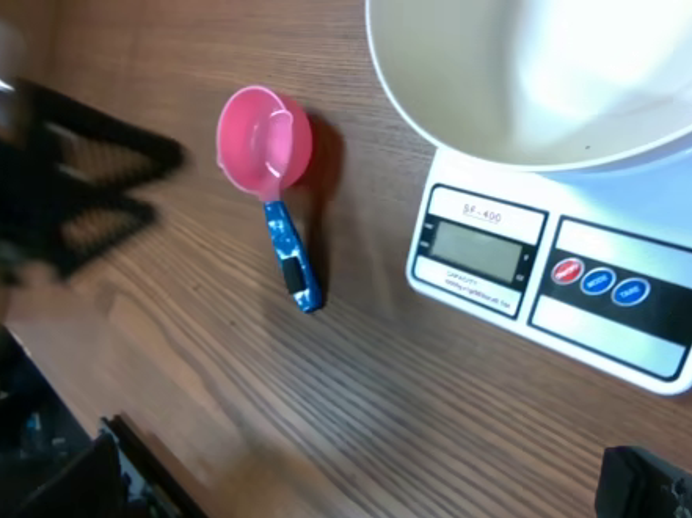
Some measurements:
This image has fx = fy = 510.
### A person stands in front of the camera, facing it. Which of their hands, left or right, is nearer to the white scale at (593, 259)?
left

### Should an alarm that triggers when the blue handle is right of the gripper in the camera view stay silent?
yes

